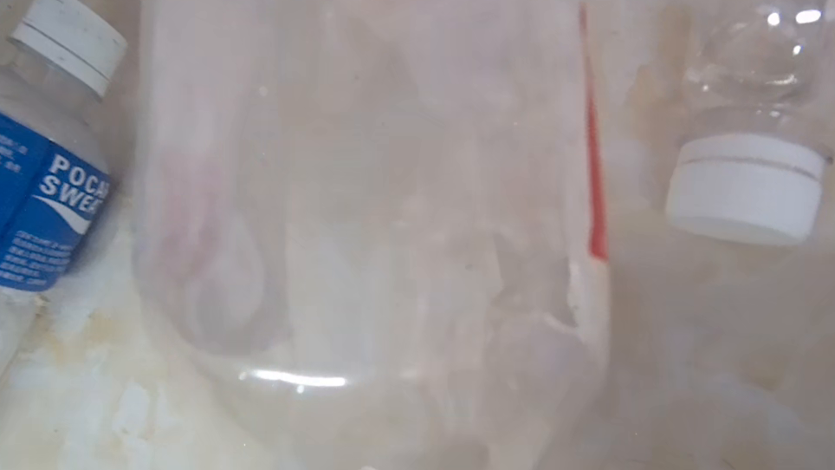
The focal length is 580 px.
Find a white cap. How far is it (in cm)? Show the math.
Pixel: (61, 29)
Edges: (56, 65), (91, 11)
Span in pixels = √((91 - 56)² + (65 - 11)²) = 64 px
True span ≈ 2.1 cm
Distance = focal length × true span / span in pixels = 580 × 2.1 / 64 = 19.0 cm
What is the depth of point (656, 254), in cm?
16.4
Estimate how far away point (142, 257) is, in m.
0.212
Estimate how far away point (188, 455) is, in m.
0.195
